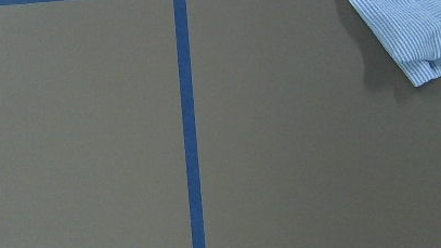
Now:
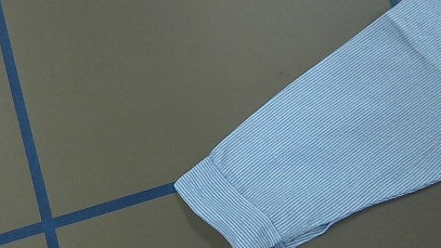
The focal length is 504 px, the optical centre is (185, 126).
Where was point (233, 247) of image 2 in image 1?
[391, 48]
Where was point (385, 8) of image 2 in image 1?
out of view
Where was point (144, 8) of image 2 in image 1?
out of view
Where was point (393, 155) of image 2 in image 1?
out of view
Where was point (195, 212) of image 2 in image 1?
[349, 6]
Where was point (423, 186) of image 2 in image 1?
out of view
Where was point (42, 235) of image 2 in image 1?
out of view
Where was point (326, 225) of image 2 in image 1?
out of view
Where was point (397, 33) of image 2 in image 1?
out of view
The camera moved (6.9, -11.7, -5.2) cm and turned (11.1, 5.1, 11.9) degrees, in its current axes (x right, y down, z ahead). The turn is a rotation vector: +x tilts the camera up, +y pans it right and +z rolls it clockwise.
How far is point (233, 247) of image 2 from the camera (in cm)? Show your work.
Match in image 1: (391, 48)
Lens distortion: small
With the camera's turn undone = (391, 48) rotated by (-11.1, -5.1, -11.9) degrees = (328, 112)
Shift in y = 112 - 247 = -135 px
Pixels from centre = 112 - 126 = -14 px
Depth = (focal length · move down - pixels from centre · move ahead) / shift = (504 · (-11.7) - (-14) · (-5.2)) / (-135) = (-5896.8 - 72.8) / (-135) = -5969.6 / (-135) = 44.2 cm
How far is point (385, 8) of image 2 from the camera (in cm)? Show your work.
Match in image 1: out of view, so can't triangulate
Estimated depth ≈ 53.1 cm
